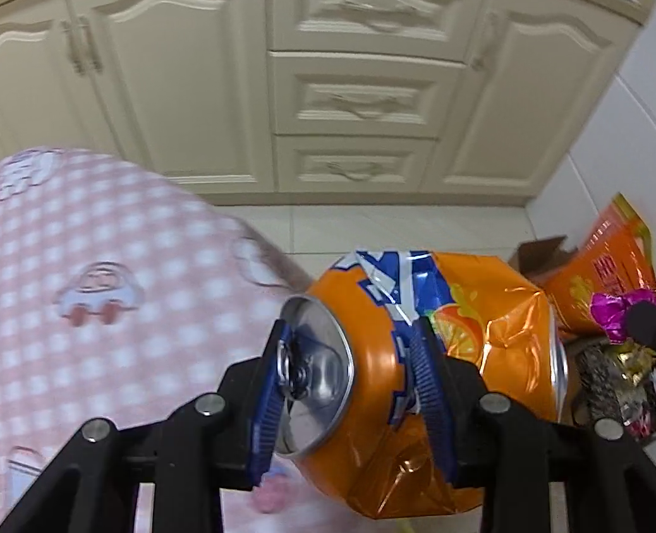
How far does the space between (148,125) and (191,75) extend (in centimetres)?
19.3

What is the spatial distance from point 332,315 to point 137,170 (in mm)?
254

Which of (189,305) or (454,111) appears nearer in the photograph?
(189,305)

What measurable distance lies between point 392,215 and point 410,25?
60.6 cm

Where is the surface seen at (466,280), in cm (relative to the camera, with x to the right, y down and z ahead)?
(4.9, 0.5, 13.3)

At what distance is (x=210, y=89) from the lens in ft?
2.421

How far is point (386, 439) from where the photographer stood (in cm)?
10.5

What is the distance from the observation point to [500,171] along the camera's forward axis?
3.325 ft

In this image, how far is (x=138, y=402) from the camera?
7.92 inches

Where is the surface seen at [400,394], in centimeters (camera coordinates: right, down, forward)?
(2.1, 3.7, 10.7)

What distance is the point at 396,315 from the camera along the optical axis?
120mm

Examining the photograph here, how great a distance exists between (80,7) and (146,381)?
2.404ft

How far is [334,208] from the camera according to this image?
1.147 meters

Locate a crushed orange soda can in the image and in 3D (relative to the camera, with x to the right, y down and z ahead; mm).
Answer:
(509, 336), at (62, 25, 122)

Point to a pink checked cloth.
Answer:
(30,316)

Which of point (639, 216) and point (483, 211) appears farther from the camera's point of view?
point (483, 211)

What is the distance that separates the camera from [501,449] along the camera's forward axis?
0.063 meters

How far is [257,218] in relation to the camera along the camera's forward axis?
1117mm
